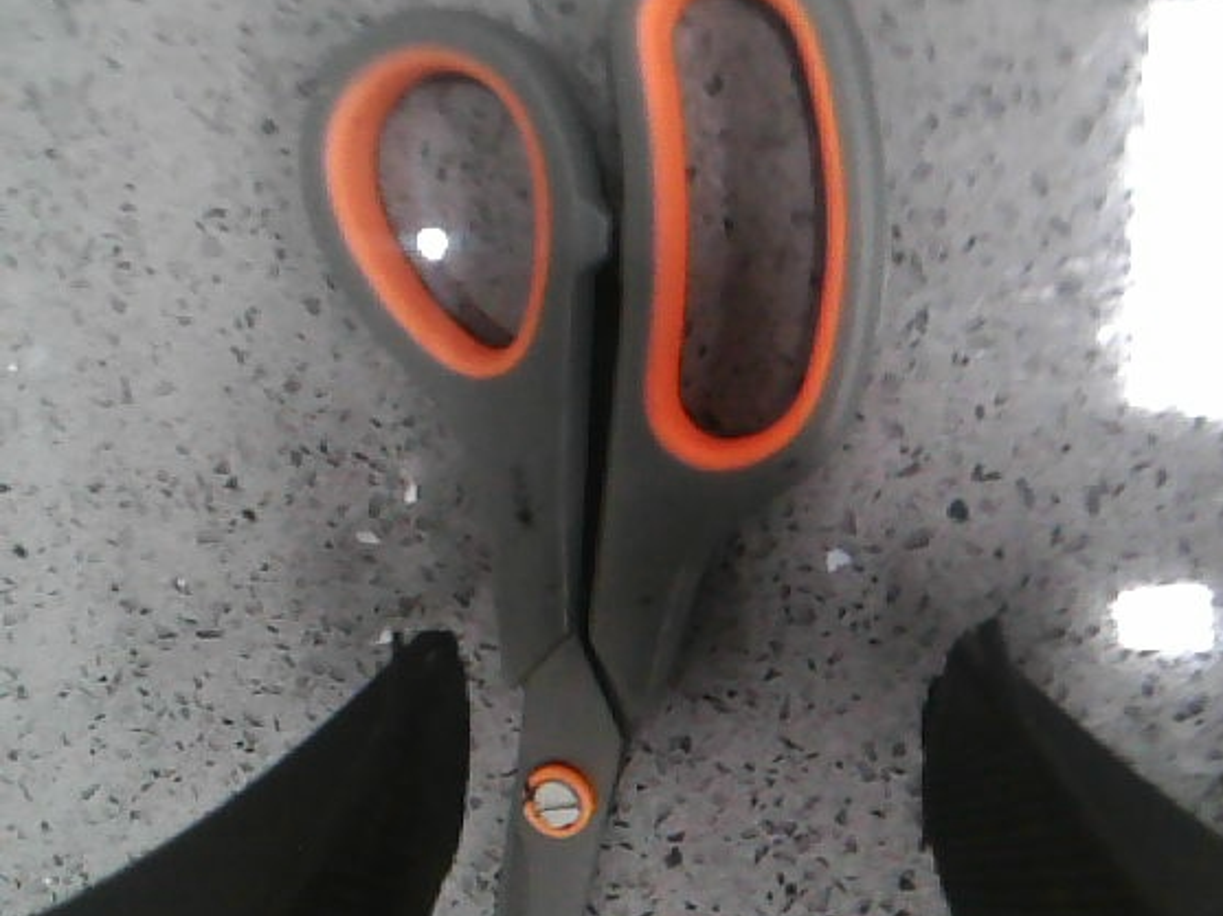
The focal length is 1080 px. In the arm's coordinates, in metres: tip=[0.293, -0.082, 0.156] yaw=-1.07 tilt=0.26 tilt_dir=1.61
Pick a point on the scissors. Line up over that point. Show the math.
Scissors: pixel (611, 495)
Where the gripper would land: (761, 579)
Gap right in the picture ≈ -0.020 m
Gap up in the picture ≈ 0.013 m
Picture right, in the arm's axes = (cos(yaw), sin(yaw)) = (cos(-1.07), sin(-1.07)) = (0.480, -0.877)
Picture up, in the arm's axes = (-sin(yaw), cos(yaw)) = (0.877, 0.480)
Move = gap right · picture right + gap up · picture up = -0.020 · (0.480, -0.877) + 0.013 · (0.877, 0.480) = (0.002, 0.024) m
Target = tip + move = (0.293, -0.082) + (0.002, 0.024) = (0.295, -0.058) m
Length of the move = √(0.002² + 0.024²) = 0.024 m
Lined up already (within 0.02 m)? 0.024 ≥ 0.02, so no
